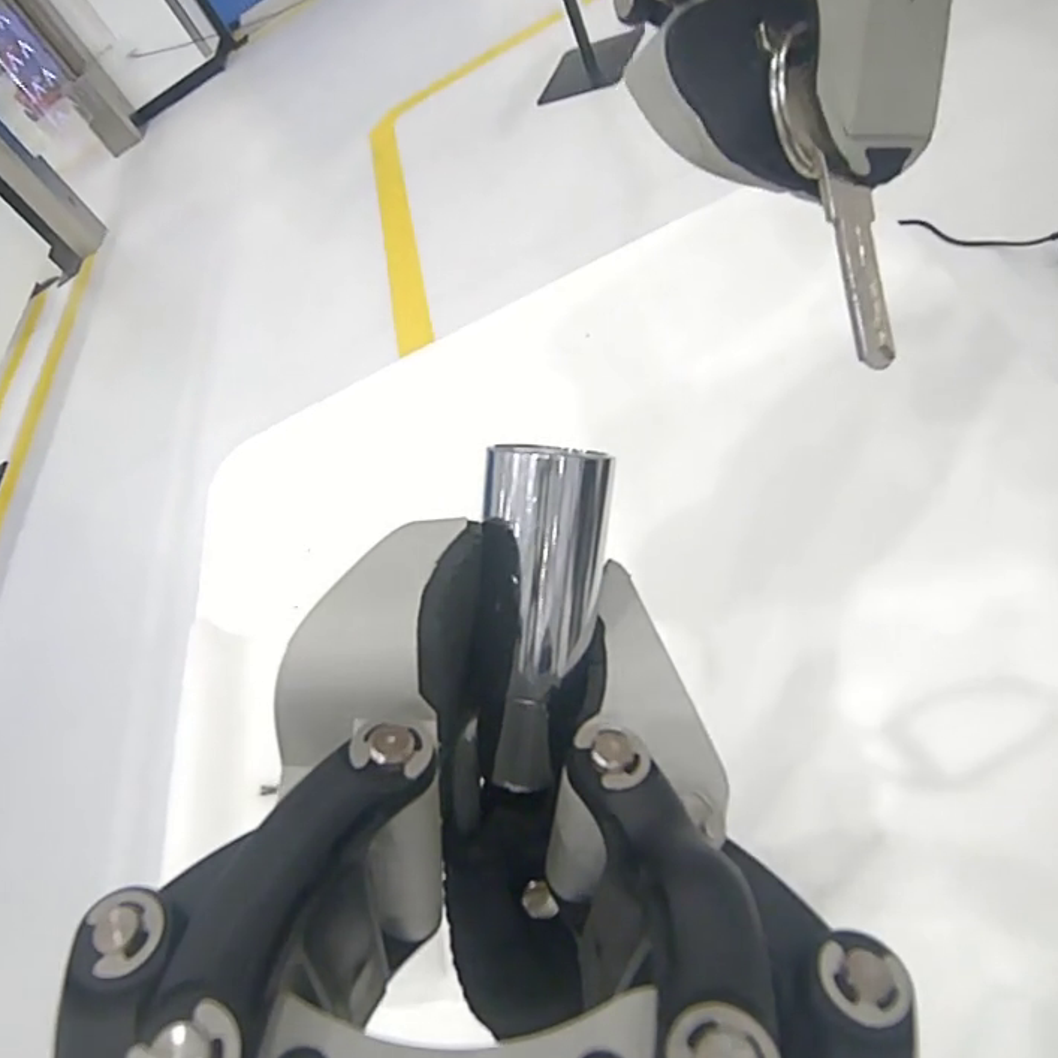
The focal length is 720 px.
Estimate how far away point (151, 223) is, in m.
3.364
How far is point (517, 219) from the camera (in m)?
1.896
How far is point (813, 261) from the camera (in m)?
0.497
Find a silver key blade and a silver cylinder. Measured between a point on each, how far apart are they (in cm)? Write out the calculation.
Silver key blade: at (850, 204), depth ≈ 12.6 cm
Silver cylinder: at (543, 505), depth ≈ 10.5 cm
Offset across the image ≈ 8.1 cm
Depth offset = 12.6 - 10.5 = 2.1 cm
Straight-line distance = √(offset across the image² + depth offset²) = √(8.1² + 2.1²) = 8.4 cm
